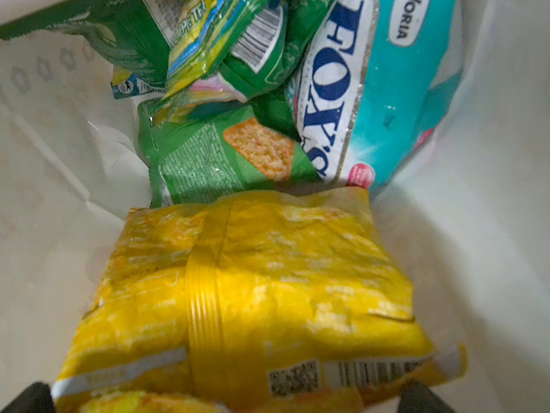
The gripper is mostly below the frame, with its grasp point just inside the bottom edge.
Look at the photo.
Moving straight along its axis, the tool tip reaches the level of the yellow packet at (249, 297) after 3 centimeters.
